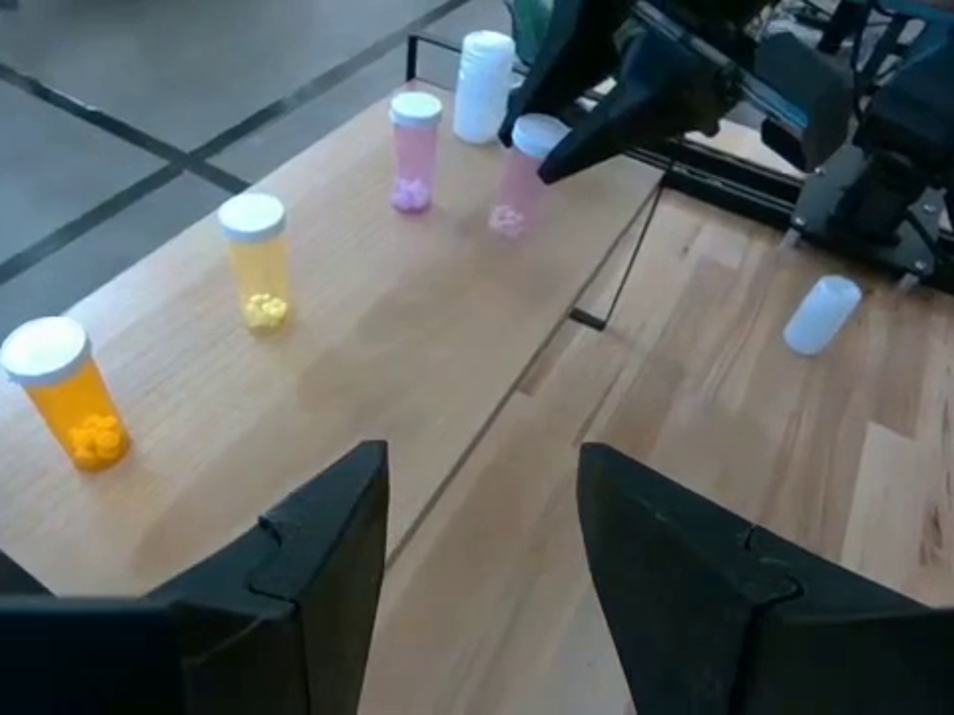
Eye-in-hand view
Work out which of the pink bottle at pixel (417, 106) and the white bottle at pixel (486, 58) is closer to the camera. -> pink bottle
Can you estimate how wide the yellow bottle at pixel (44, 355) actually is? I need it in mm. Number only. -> 23
